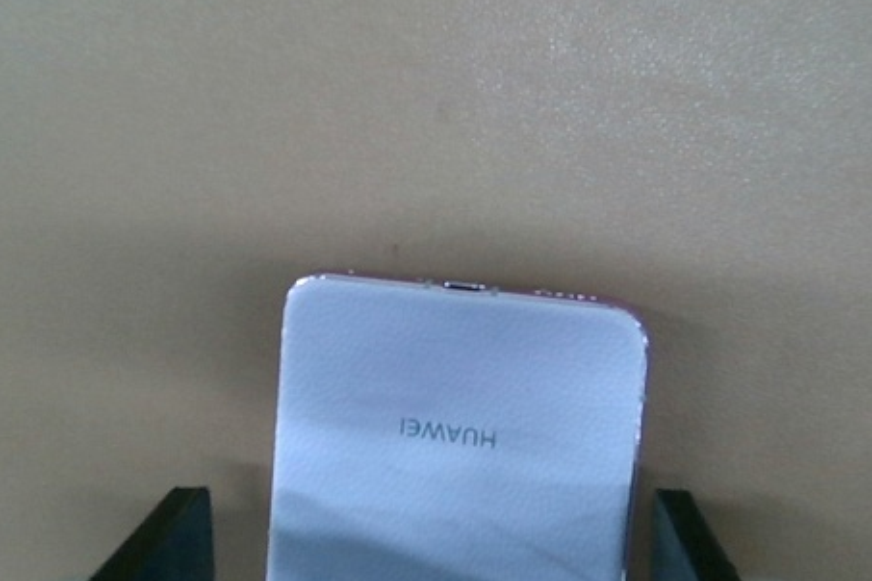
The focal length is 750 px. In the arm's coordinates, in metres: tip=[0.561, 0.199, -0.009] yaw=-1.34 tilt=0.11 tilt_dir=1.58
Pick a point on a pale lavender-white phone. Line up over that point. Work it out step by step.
Pale lavender-white phone: pixel (455, 464)
Going straight down, the gripper lands at: (432, 505)
Offset right in the image ~ 0.007 m
Offset up in the image ~ 0.015 m
Image right, in the arm's axes = (cos(yaw), sin(yaw)) = (cos(-1.34), sin(-1.34)) = (0.229, -0.973)
Image up, in the arm's axes = (-sin(yaw), cos(yaw)) = (0.973, 0.229)
Move = offset right * image right + offset up * image up = 0.007 * (0.229, -0.973) + 0.015 * (0.973, 0.229) = (0.016, -0.003) m
Goal = tip + move = (0.561, 0.199) + (0.016, -0.003) = (0.577, 0.196) m
Distance to move = sqrt(0.016**2 + (-0.003)**2) = 0.016 m
Already lined up (within 0.02 m)? 0.016 < 0.02, so yes
